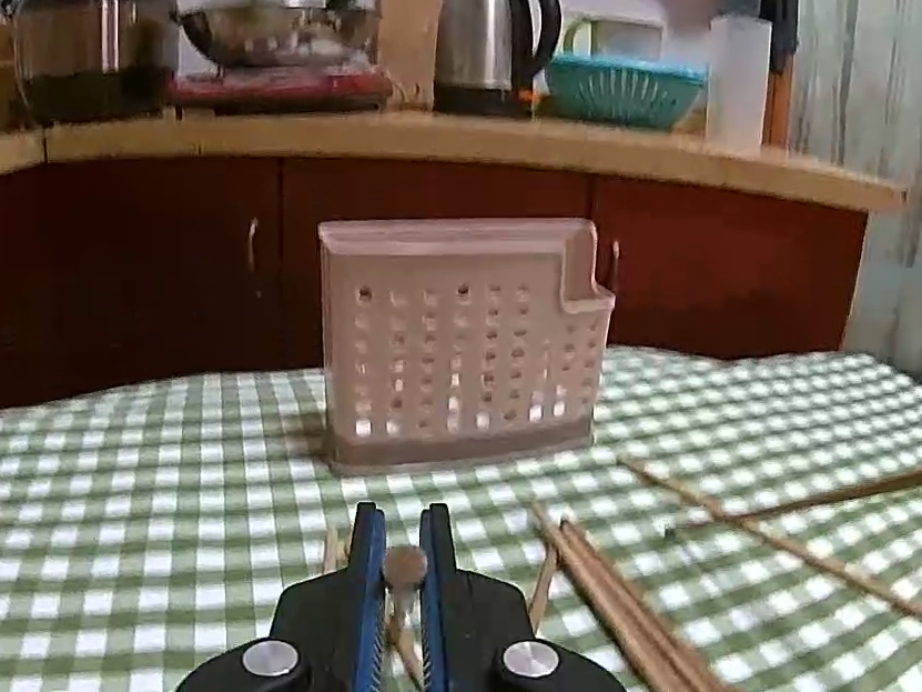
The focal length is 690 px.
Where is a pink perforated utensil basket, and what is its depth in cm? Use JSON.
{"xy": [461, 334], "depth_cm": 40.1}
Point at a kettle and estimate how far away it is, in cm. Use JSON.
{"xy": [486, 53], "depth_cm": 89.4}
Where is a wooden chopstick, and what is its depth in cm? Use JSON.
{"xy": [849, 574], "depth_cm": 32.4}
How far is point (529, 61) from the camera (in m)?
0.884
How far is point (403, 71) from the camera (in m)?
1.192
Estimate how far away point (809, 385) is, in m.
0.571
